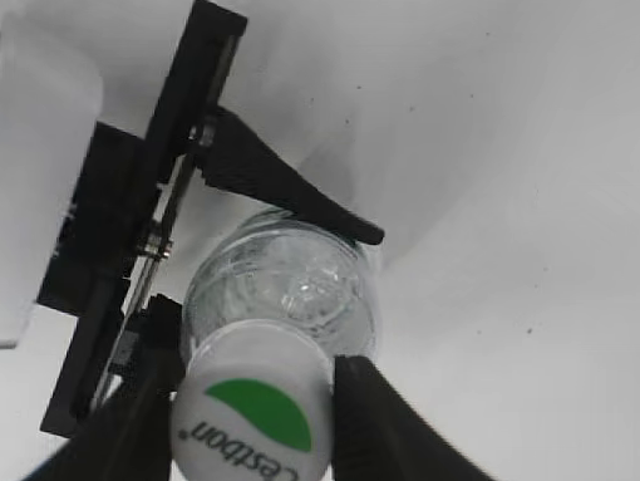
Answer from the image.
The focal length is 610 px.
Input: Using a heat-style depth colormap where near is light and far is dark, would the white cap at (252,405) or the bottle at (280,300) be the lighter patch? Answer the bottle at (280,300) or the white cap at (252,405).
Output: the white cap
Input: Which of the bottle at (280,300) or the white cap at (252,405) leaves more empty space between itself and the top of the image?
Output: the white cap
